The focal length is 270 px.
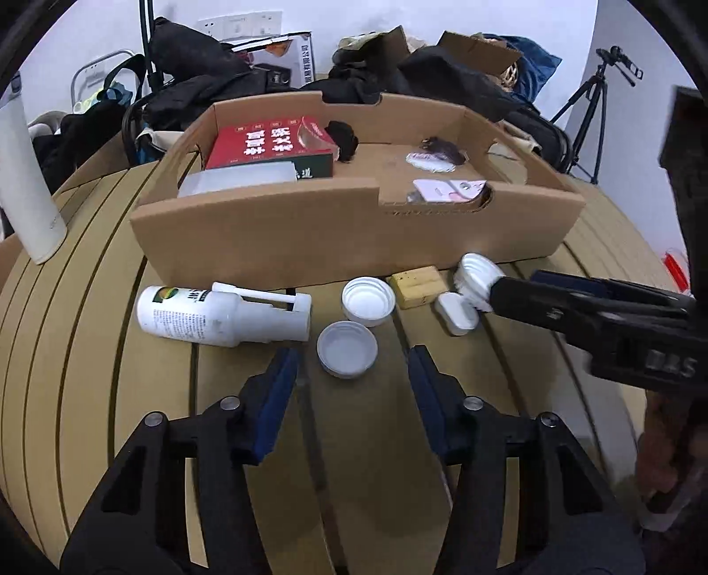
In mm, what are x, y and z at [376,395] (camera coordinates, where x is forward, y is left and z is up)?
(124, -12, -55)

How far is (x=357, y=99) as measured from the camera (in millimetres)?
488

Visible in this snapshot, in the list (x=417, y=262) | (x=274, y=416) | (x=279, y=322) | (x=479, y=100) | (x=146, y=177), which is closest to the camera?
(x=274, y=416)

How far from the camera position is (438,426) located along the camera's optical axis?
68 mm

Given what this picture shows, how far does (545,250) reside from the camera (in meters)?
0.197

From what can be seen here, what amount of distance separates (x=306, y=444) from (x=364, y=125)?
1.011 feet

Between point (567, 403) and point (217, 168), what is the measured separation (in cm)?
29.4

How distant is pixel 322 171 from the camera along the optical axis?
0.682ft

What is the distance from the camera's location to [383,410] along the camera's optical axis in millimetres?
119

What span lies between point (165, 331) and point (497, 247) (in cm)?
21.5

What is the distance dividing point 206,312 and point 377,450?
10.2cm

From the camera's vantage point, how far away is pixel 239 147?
0.205m

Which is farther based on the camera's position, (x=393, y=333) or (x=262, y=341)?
(x=393, y=333)

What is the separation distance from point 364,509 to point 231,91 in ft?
1.636

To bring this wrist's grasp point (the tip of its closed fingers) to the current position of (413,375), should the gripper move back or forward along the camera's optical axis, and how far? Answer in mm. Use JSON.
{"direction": "back", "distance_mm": 29}

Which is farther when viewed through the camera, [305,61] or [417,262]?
[305,61]

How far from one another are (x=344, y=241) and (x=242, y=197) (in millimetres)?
56

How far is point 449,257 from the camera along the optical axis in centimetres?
17.0

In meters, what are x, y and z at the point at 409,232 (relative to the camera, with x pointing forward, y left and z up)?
(0.143, -0.032, 0.027)

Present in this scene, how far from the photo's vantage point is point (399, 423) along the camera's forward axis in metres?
0.115

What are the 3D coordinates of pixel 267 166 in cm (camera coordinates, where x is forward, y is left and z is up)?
(17.5, 6.0, 8.2)

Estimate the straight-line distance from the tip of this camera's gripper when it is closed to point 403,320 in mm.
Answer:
40

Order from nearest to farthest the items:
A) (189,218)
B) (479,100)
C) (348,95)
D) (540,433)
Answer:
1. (540,433)
2. (189,218)
3. (479,100)
4. (348,95)

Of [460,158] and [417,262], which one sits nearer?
[417,262]

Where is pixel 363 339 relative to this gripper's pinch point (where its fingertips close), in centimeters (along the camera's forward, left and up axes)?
(0.3, -0.6, 0.7)

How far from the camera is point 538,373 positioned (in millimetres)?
136

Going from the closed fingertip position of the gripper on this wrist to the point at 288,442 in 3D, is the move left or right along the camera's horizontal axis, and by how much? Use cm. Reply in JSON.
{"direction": "left", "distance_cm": 2.8}
